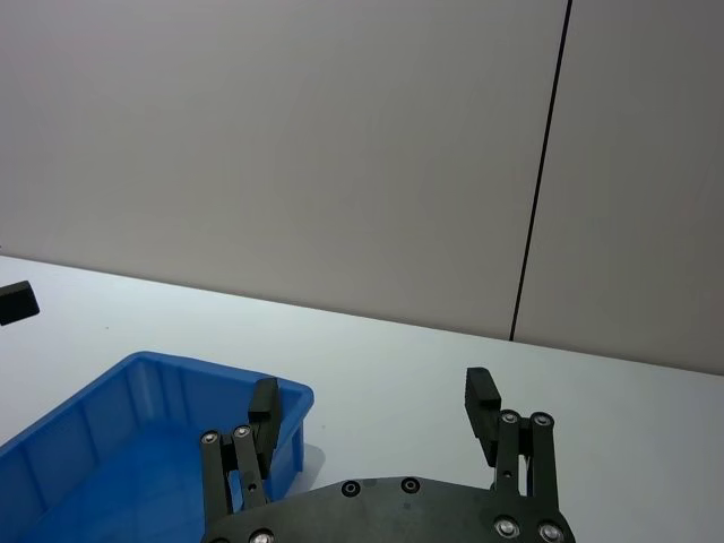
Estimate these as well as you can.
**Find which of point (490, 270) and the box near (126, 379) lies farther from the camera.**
point (490, 270)

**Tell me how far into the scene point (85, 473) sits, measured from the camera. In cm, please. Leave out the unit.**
34.7

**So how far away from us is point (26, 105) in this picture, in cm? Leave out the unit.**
63.1

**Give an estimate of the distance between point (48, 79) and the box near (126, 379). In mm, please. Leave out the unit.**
479

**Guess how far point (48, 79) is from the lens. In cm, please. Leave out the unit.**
60.6

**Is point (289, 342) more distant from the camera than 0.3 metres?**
Yes

